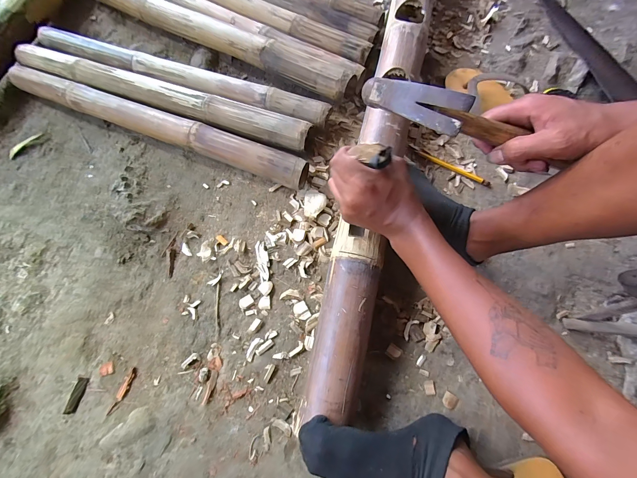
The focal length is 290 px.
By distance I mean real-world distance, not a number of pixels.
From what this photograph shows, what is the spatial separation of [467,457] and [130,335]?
533mm

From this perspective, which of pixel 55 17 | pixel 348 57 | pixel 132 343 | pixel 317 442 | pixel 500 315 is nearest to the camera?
pixel 500 315

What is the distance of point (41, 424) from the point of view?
46.2 centimetres

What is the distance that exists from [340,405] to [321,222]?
277 millimetres

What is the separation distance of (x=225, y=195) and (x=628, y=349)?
0.718 m

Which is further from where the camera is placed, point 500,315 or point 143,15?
point 143,15

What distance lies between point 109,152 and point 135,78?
0.500 feet

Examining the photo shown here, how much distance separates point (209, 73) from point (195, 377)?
545 mm

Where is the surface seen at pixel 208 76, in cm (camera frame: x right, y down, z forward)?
(-20.7, -30.6, 54.1)

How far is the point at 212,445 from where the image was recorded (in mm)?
428

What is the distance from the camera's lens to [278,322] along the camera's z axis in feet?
1.576

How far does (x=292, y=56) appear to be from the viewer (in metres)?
0.510

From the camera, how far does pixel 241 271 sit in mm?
492

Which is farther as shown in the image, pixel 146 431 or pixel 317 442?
pixel 146 431

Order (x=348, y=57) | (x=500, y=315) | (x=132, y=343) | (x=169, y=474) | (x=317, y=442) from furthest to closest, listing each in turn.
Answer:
(x=348, y=57), (x=132, y=343), (x=169, y=474), (x=317, y=442), (x=500, y=315)

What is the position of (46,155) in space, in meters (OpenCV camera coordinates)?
(-0.561, -0.172, 0.591)

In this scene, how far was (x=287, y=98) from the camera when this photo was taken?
51.4 centimetres

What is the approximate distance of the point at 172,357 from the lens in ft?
1.567

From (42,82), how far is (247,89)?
41.5cm

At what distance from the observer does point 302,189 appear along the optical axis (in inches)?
20.34

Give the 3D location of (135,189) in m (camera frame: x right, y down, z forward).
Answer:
(-0.334, -0.089, 0.523)

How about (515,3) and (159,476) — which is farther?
(515,3)

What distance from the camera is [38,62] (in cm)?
58.2
